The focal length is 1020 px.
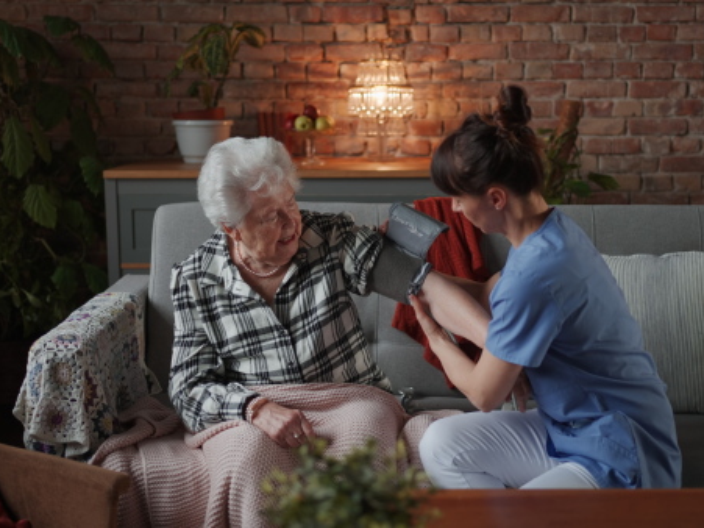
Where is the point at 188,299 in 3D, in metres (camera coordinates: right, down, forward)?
(-0.35, 0.08, 2.21)

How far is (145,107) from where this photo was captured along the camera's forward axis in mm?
4308

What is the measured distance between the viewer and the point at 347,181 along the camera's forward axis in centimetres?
384

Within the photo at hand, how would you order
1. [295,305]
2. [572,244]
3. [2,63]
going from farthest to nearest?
1. [2,63]
2. [295,305]
3. [572,244]

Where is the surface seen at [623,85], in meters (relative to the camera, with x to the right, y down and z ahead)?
(1.13, -0.75, 4.23)

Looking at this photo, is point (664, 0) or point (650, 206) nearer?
point (650, 206)

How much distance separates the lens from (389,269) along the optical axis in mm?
2211

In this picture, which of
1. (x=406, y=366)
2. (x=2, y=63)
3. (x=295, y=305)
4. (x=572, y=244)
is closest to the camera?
(x=572, y=244)

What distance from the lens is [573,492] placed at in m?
1.61

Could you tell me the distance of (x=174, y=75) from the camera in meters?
4.17

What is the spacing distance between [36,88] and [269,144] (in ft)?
7.07

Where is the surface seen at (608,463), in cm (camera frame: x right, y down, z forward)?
(46, 36, 183)

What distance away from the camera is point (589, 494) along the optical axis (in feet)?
5.26

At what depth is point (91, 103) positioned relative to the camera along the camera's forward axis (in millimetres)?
4091

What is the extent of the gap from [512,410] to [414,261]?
0.40m

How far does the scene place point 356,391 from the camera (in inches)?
86.5

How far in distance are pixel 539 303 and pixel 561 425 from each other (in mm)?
288

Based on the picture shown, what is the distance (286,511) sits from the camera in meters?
1.02

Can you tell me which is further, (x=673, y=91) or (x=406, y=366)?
(x=673, y=91)

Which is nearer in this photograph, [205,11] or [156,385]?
[156,385]

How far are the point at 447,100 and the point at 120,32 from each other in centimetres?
137

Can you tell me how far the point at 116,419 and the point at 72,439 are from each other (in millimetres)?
141

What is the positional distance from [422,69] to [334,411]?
239 centimetres
